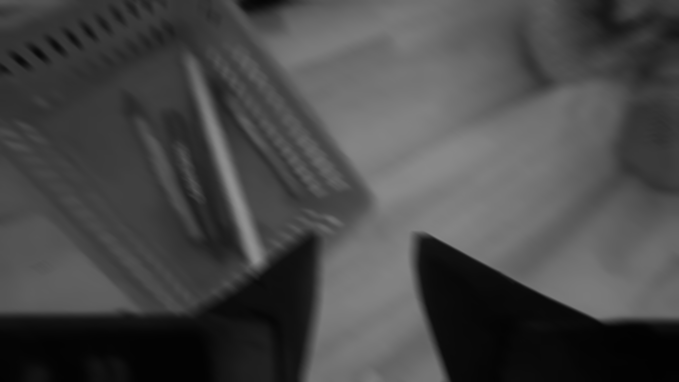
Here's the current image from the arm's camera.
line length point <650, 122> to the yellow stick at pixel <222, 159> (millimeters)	423
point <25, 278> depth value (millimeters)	165
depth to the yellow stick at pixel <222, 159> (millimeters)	190
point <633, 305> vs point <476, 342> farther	point <633, 305>
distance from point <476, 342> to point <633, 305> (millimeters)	430
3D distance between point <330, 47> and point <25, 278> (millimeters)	217
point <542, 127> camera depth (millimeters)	327
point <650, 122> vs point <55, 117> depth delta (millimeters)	183
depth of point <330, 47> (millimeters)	239
